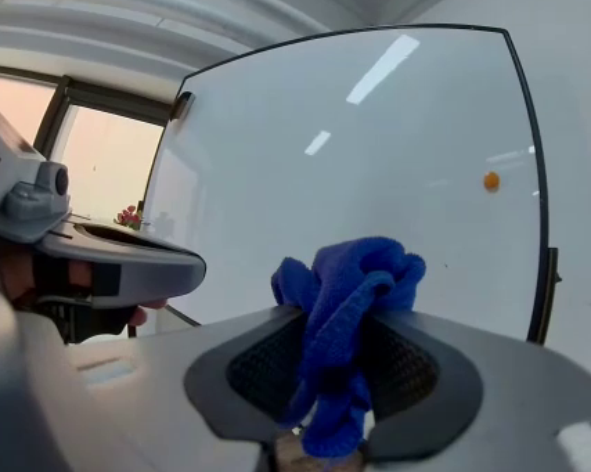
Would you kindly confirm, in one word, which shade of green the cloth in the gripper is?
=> Blue
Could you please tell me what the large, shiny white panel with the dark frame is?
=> It is a whiteboard.
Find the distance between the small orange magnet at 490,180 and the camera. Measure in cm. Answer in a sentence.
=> The small orange magnet at 490,180 sits 27.2cm from the camera.
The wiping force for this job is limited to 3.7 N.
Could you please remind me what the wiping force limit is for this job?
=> The wiping force limit for this job is 3.7 N.
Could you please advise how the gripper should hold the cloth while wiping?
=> Firmly, pressing gently while wiping.
